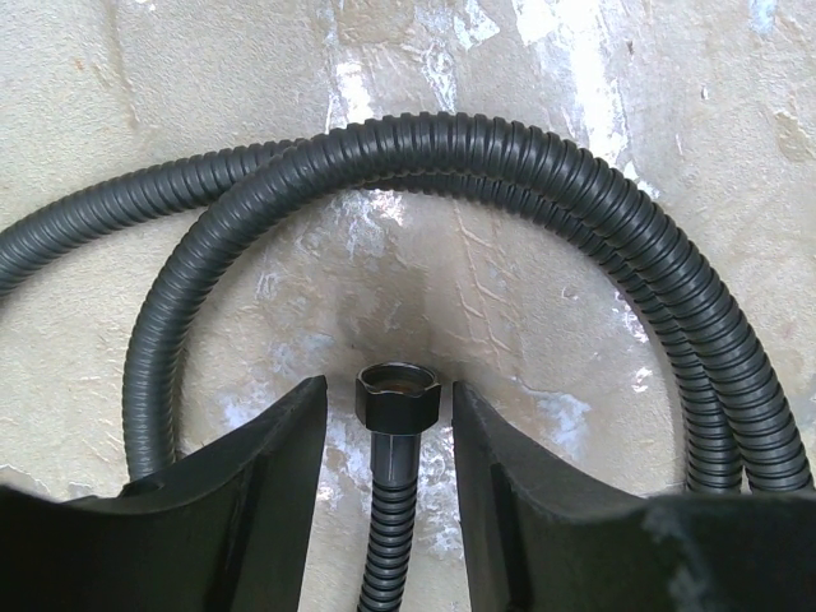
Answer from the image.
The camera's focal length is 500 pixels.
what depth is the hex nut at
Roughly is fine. approx. 13 cm
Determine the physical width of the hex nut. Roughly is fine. approx. 2 cm
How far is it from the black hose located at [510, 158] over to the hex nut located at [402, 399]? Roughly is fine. approx. 7 cm
